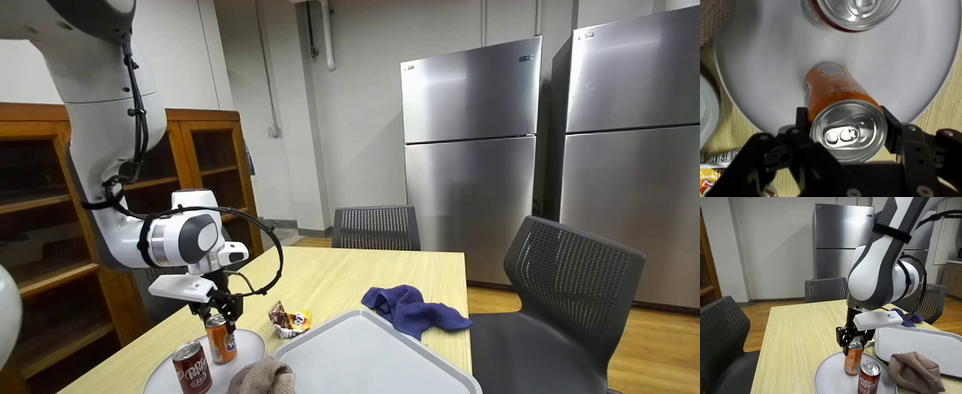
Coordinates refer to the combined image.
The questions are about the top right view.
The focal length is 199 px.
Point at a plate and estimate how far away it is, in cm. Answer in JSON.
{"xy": [764, 90], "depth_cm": 23.4}
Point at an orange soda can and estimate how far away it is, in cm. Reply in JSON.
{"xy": [837, 84], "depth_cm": 15.6}
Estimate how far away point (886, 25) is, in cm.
21.8
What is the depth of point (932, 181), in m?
0.073
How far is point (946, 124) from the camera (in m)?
0.277
